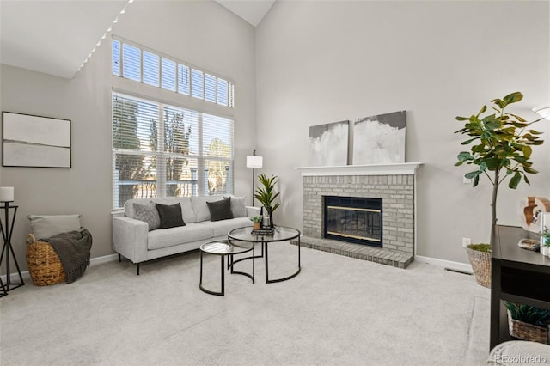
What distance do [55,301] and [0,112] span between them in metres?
2.15

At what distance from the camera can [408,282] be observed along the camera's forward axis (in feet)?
9.77

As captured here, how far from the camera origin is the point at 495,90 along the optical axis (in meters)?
3.20

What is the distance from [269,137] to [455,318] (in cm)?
428

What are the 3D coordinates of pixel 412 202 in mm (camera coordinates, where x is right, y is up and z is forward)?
(1896, -266, 3748)

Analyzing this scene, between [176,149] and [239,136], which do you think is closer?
[176,149]

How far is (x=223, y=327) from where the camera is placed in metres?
2.06

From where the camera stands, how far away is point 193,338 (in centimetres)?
193

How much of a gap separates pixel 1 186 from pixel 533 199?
5.19m

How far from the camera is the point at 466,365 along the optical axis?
64.9 inches

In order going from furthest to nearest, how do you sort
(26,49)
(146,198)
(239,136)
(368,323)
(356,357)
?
(239,136)
(146,198)
(26,49)
(368,323)
(356,357)

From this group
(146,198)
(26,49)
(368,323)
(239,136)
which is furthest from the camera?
(239,136)

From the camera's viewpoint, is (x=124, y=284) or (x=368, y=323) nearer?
(x=368, y=323)

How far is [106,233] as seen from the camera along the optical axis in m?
3.78

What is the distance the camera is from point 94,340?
75.0 inches

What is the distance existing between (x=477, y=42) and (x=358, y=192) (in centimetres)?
239

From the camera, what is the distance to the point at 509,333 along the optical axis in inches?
67.2

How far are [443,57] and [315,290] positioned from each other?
333 cm

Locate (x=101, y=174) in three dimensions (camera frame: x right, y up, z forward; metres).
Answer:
(-2.38, 0.11, 3.75)

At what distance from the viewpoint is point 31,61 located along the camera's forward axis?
2.95 m

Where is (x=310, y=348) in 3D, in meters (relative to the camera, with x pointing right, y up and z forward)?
(0.24, -1.10, 1.82)

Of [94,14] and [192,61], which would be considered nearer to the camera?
[94,14]

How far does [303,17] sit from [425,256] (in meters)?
4.56
